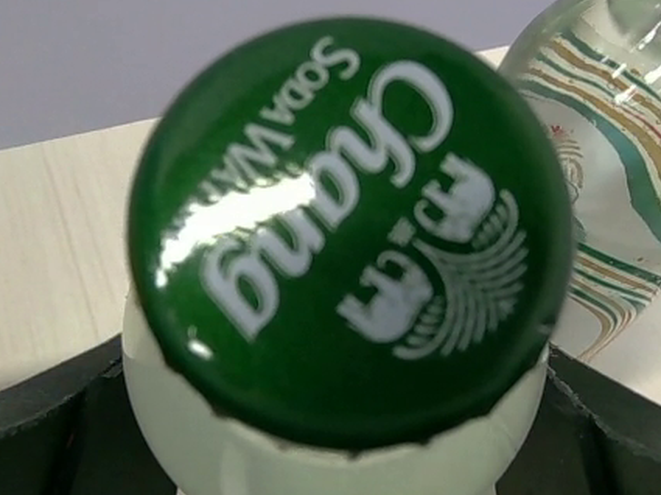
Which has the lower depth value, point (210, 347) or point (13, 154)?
Point (210, 347).
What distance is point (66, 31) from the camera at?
13.0 in.
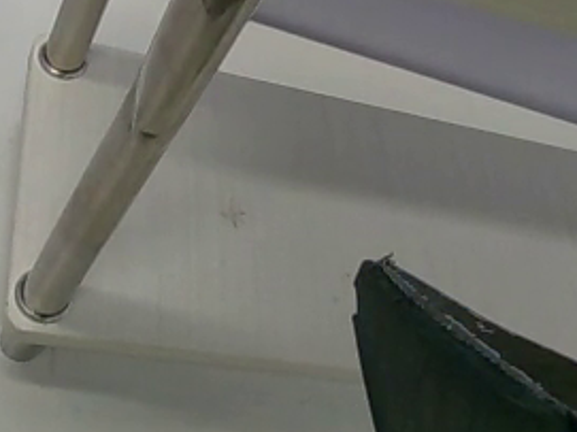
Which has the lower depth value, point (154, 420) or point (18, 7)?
Point (154, 420).
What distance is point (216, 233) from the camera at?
19.2 in.
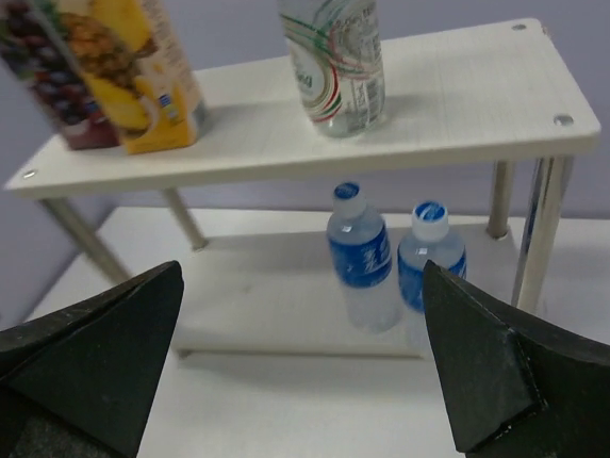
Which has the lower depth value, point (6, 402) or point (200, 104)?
Point (6, 402).
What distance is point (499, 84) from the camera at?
12.7 in.
